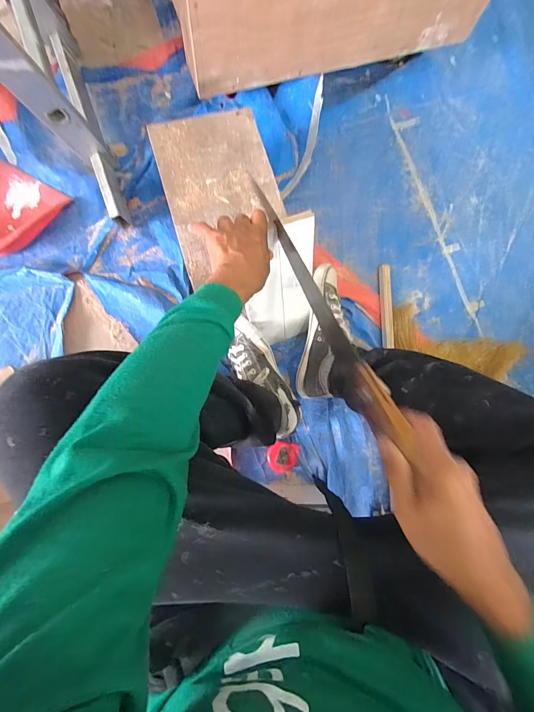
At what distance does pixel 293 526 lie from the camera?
0.371 m

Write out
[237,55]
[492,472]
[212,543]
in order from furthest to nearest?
[237,55] → [492,472] → [212,543]

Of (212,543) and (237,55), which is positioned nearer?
(212,543)

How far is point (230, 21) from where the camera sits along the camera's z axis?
59.9cm

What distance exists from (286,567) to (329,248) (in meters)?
0.692

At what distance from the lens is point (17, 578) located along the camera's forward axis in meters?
0.174

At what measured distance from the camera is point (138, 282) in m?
0.762

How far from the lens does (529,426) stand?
45.7cm

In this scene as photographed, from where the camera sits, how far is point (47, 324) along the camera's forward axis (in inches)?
29.07

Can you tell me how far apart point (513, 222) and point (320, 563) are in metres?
0.978

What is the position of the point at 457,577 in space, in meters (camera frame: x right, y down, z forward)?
(0.166, 0.193, 0.300)

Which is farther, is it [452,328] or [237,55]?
[452,328]

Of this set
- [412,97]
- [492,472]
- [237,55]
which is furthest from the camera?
[412,97]

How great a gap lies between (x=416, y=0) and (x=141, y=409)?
3.057 feet

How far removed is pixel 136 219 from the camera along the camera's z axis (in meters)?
0.793

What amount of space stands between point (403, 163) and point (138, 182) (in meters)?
0.666

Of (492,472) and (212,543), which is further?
(492,472)

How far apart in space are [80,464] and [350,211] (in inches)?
32.69

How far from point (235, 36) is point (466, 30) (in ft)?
1.812

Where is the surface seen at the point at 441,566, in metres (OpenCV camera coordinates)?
(0.156, 0.188, 0.308)

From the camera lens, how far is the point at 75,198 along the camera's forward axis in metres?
0.778

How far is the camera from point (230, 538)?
35.6 cm

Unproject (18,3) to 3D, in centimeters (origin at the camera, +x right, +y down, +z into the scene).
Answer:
(-46.2, -65.5, 63.8)
